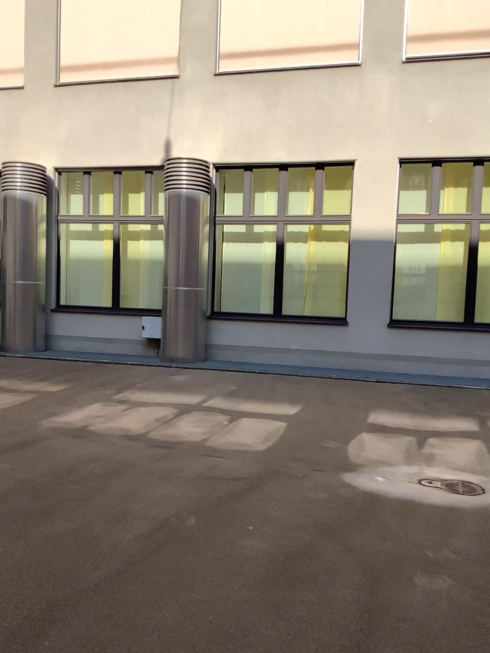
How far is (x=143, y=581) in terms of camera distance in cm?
267

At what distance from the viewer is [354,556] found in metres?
3.04

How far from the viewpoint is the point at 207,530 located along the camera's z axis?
10.8 feet

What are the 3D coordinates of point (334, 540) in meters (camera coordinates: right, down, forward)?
(0.53, 1.29, 3.23)

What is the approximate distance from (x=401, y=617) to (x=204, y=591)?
915 millimetres

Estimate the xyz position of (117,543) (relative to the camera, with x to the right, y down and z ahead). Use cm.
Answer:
(-73, 124, 306)

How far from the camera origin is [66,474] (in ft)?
13.4

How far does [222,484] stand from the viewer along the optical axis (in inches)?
161

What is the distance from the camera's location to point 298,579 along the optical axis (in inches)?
109

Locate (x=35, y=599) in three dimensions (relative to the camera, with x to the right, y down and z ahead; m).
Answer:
(-0.95, 1.25, 2.46)

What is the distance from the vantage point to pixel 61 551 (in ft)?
9.63

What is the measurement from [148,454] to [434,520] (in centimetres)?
236

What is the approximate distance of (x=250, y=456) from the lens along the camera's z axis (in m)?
4.79

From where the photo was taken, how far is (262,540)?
3.19 metres
